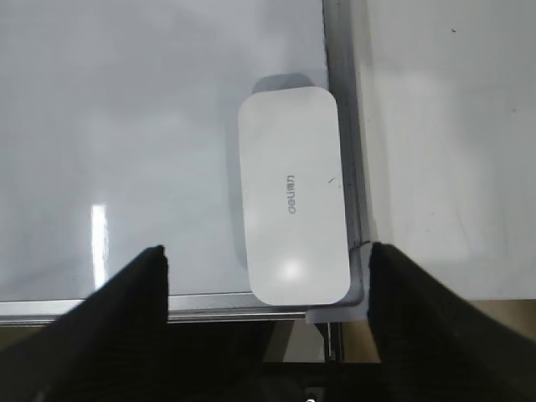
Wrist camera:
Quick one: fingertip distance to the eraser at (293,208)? roughly 12.8 centimetres
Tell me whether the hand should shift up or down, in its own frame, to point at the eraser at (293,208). down
